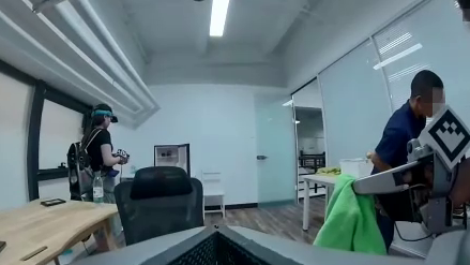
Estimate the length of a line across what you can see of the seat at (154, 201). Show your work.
Physical span: about 48.5 cm
Endpoints: (119, 211), (201, 190)
Span in pixels = sqrt((201 - 119)^2 + (211 - 190)^2) = 85 px
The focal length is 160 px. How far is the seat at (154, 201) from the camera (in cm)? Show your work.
Distance from the camera = focal length * physical span / span in pixels = 160 * 48.5 / 85 = 91.3 cm
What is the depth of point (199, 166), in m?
3.015
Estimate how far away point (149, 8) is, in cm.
186.4
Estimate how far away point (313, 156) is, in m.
3.253
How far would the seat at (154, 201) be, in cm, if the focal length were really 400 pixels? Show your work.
Distance from the camera = focal length * physical span / span in pixels = 400 * 48.5 / 85 = 228.2 cm
